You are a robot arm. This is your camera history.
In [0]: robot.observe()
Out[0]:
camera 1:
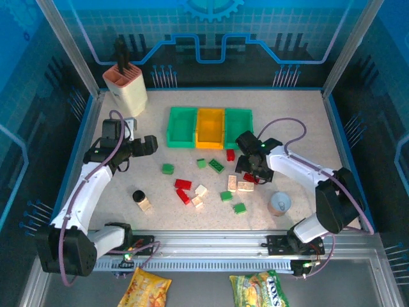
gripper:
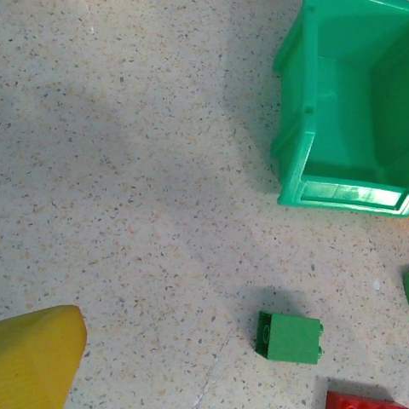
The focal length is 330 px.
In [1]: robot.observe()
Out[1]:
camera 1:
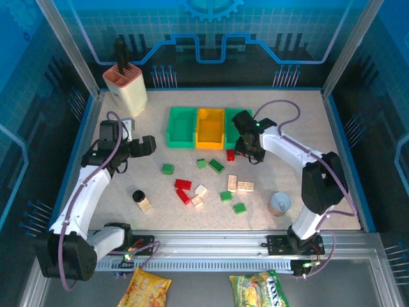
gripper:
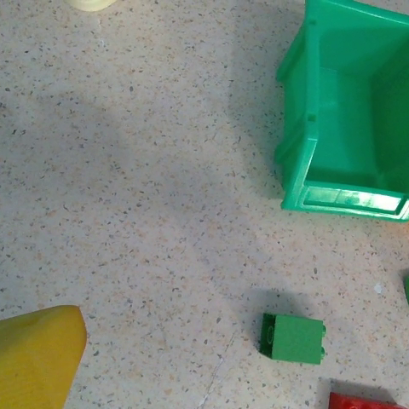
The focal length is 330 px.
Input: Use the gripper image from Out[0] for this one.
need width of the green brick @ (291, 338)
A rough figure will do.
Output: 3 cm
